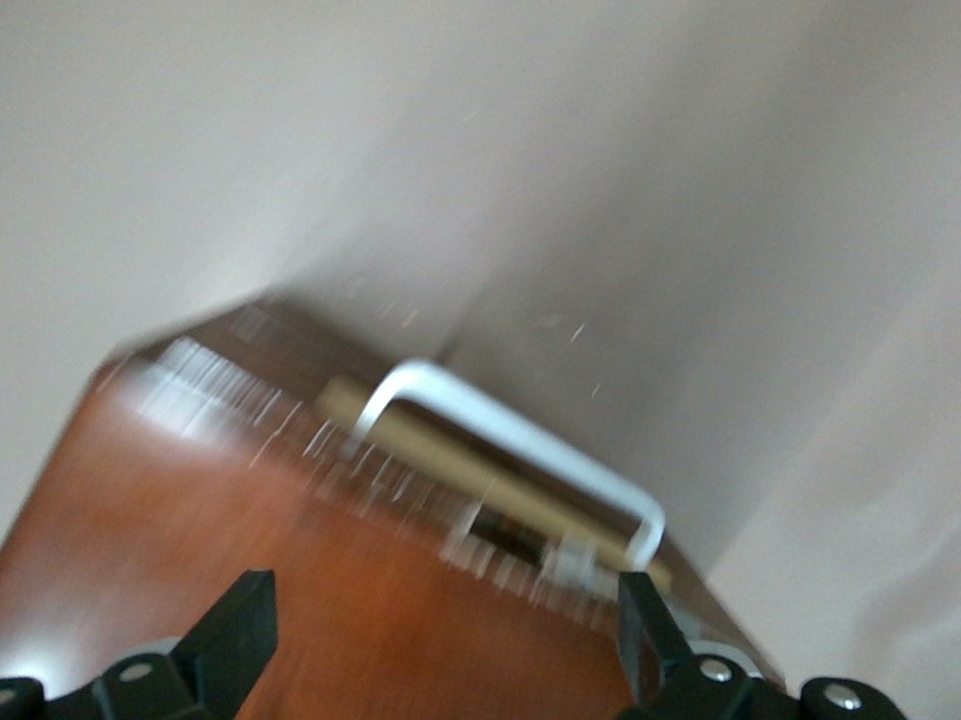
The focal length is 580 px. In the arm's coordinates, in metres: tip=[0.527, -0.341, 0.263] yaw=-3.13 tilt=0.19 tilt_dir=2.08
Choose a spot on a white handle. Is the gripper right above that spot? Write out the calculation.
White handle: at (422, 383)
Going straight down, the gripper lands at: (440, 435)
Error right in the picture ≈ -0.007 m
Error up in the picture ≈ 0.027 m
Picture right, in the arm's axes = (cos(yaw), sin(yaw)) = (cos(-3.13), sin(-3.13)) = (-1.000, -0.012)
Picture up, in the arm's axes = (-sin(yaw), cos(yaw)) = (0.012, -1.000)
Move = error right * picture right + error up * picture up = -0.007 * (-1.000, -0.012) + 0.027 * (0.012, -1.000) = (0.007, -0.027) m
Goal = tip + move = (0.527, -0.341) + (0.007, -0.027) = (0.534, -0.368) m
Distance to move = sqrt(0.007^2 + (-0.027)^2) = 0.028 m
Lined up (within 0.02 m)? 0.028 >= 0.02, so no
